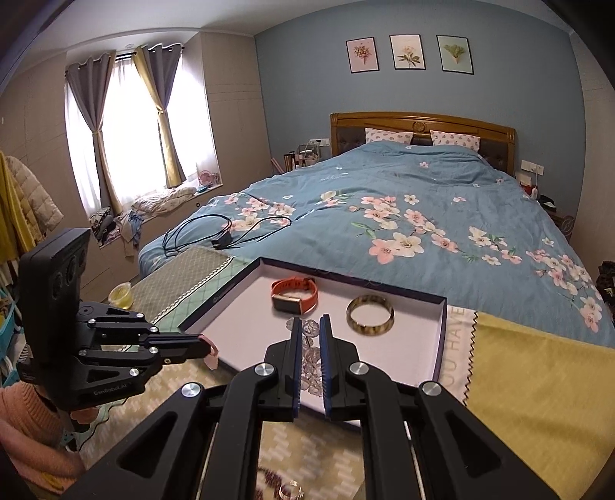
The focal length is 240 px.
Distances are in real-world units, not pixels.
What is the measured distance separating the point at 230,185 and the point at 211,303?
2.444m

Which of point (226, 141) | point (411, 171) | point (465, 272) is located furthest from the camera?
point (226, 141)

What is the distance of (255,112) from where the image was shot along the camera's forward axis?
93.15 inches

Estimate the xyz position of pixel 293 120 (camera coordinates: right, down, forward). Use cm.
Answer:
(-17.7, -169.5, 237.1)

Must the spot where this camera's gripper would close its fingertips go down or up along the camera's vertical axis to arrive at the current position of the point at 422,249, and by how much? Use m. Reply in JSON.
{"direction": "up", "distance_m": 0.079}

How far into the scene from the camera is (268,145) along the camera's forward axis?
2.713 m

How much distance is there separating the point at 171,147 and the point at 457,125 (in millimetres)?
2755

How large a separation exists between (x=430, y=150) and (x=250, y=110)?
205.9 cm

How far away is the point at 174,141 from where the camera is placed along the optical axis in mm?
1985

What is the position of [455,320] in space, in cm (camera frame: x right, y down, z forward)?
(19.1, 7.1, 25.9)

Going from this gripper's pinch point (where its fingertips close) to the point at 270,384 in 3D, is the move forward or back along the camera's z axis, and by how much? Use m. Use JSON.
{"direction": "back", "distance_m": 0.055}

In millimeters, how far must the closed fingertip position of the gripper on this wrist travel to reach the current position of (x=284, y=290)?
227

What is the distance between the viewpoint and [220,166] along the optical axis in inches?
88.62

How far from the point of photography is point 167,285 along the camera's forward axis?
1.331 ft

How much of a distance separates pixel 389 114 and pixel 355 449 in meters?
2.317

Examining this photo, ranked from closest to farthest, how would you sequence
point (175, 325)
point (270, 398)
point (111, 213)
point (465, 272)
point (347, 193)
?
point (270, 398) < point (175, 325) < point (465, 272) < point (347, 193) < point (111, 213)

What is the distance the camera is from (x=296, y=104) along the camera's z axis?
222.6cm

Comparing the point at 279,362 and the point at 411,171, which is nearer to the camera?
the point at 279,362

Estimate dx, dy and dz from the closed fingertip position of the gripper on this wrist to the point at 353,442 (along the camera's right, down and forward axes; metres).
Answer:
(0.039, 0.122, 0.037)

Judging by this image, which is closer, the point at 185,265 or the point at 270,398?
the point at 270,398

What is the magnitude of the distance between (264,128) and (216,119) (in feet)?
2.382

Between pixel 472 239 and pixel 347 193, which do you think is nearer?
pixel 472 239

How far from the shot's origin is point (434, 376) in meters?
0.188

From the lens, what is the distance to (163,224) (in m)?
1.869

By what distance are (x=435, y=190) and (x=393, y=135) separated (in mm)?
1085

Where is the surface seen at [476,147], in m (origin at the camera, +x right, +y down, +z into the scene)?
(1.327, -0.942, 1.344)

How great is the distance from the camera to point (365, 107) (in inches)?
73.96
